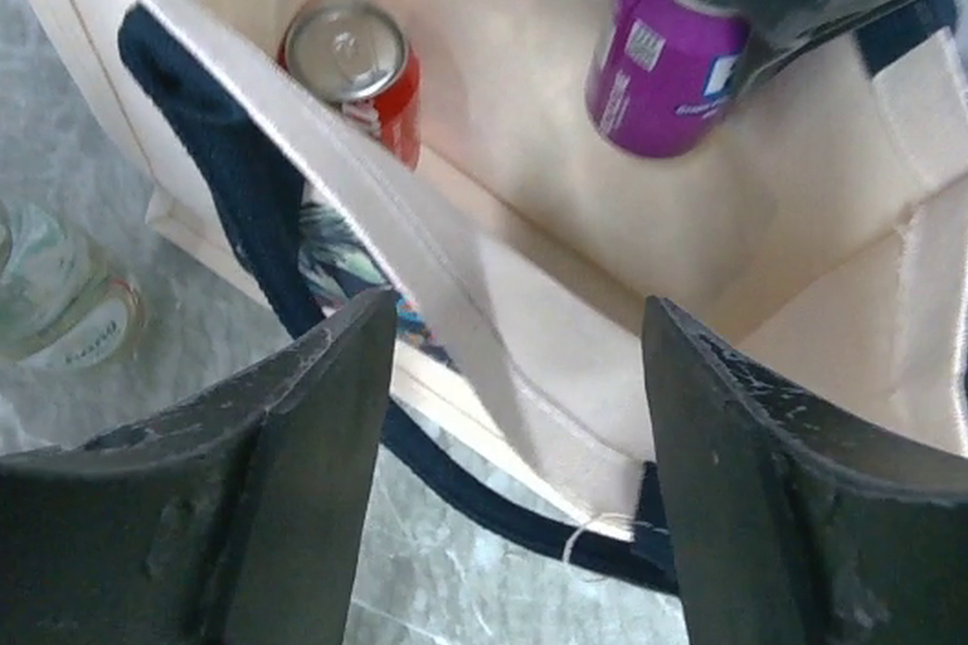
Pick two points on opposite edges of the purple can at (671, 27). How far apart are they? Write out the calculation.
True span: about 4.8 cm
Endpoints: (614, 13), (744, 45)
Span in the image = sqrt((744 - 614)^2 + (45 - 13)^2) = 134 px
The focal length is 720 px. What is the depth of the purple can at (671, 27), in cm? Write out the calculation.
Depth = focal length * true span / span in the image = 720 * 4.8 / 134 = 25.8 cm
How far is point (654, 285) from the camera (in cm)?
40.7
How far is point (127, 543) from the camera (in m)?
0.05
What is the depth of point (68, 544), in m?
0.05
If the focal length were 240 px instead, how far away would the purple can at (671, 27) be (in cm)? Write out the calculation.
Depth = focal length * true span / span in the image = 240 * 4.8 / 134 = 8.6 cm
